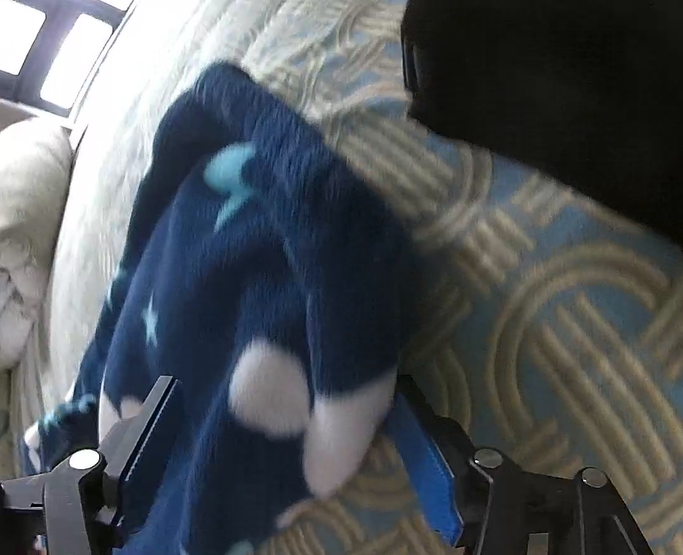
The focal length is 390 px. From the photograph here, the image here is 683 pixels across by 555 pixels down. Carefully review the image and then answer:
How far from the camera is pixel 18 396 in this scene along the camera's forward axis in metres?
0.72

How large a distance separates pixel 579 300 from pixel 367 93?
0.13 m

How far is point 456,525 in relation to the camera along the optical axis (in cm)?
6.8

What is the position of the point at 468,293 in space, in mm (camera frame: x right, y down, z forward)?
(40, 5, 120)

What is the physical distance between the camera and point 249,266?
13.5 centimetres

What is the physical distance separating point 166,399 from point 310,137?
92 mm

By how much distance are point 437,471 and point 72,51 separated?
2.30 metres

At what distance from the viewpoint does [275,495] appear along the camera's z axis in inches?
4.86

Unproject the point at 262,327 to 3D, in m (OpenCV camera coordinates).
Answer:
(-0.024, 0.016, 0.120)

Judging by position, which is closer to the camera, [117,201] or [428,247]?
[428,247]

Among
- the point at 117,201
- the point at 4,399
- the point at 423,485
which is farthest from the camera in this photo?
the point at 4,399

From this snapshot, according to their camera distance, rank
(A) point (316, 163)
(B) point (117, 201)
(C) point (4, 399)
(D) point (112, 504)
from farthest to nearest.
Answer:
(C) point (4, 399), (B) point (117, 201), (A) point (316, 163), (D) point (112, 504)

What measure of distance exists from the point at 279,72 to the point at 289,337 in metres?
0.18

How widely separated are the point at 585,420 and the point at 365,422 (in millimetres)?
63

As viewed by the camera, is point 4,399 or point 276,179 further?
point 4,399

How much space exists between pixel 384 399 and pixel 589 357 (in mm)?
60

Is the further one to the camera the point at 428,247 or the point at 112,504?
the point at 428,247

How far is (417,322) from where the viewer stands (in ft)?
0.42

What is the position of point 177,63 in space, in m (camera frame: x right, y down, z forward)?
(-0.183, -0.252, 0.379)

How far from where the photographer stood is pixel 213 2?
0.37 meters

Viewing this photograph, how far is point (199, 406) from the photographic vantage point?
0.481 feet

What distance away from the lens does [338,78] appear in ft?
0.60

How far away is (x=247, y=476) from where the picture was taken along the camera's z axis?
0.396 feet
